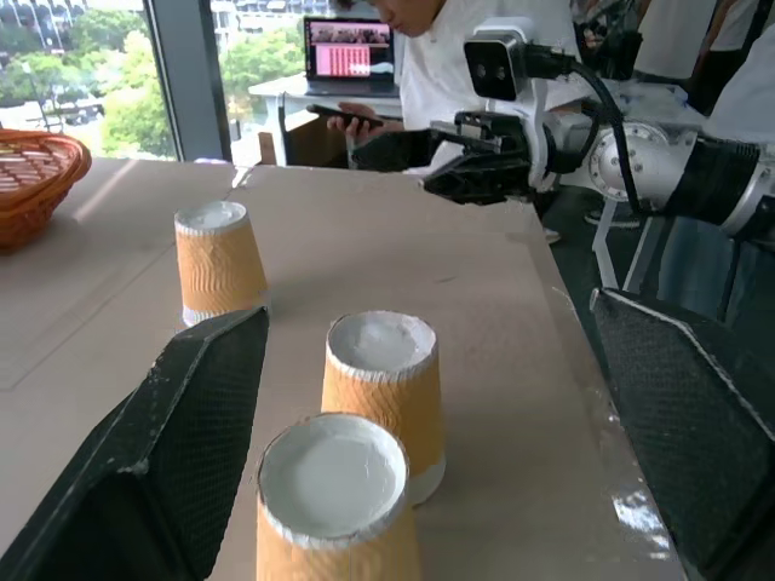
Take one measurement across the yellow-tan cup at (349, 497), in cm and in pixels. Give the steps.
Real size ≈ 5.0 cm
Edge pixels: (258, 497), (406, 497)
Size in pixels = 406 − 258 = 148 px
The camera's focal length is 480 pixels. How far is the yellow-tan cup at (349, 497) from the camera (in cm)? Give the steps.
Distance from the camera = focal length × real size ÷ size in pixels = 480 × 5.0 ÷ 148 = 16.2 cm
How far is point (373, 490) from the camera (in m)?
0.163
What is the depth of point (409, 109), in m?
1.010
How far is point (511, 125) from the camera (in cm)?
34.7
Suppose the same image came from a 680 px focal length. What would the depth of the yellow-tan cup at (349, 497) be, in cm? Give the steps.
Distance from the camera = focal length × real size ÷ size in pixels = 680 × 5.0 ÷ 148 = 23.0 cm
